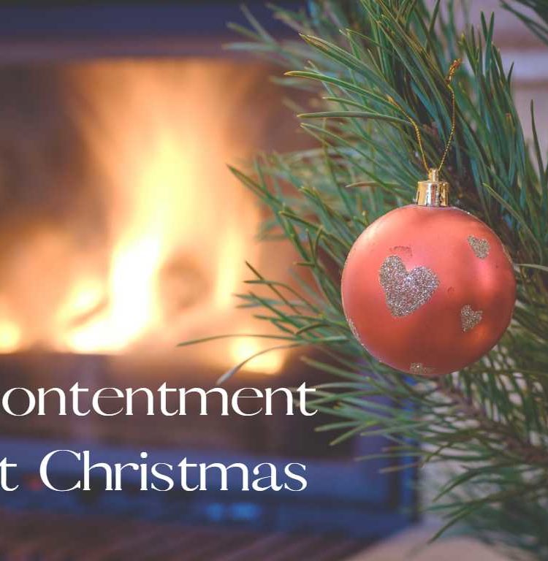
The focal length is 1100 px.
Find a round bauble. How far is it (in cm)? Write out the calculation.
Pixel: (427, 288)
Opposite edges: (341, 288), (515, 290)
Apparent size = √((515 - 341)² + (290 - 288)²) = 174 px
Physical size ≈ 5.8 cm
Distance from the camera = focal length × physical size / apparent size = 1100 × 5.8 / 174 = 36.7 cm
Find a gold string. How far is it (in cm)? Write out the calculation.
Pixel: (452, 118)
Opposite edges: (426, 171), (455, 60)
Apparent size = √((455 - 426)² + (171 - 60)²) = 115 px
Physical size ≈ 3.9 cm
Distance from the camera = focal length × physical size / apparent size = 1100 × 3.9 / 115 = 37.3 cm
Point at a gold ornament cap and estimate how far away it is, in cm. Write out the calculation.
Pixel: (432, 191)
Opposite edges: (431, 206), (435, 168)
Apparent size = √((435 - 431)² + (206 - 168)²) = 38 px
Physical size ≈ 1.3 cm
Distance from the camera = focal length × physical size / apparent size = 1100 × 1.3 / 38 = 37.6 cm
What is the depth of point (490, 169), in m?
0.40
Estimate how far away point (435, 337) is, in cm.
36.9
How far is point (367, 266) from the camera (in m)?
0.37
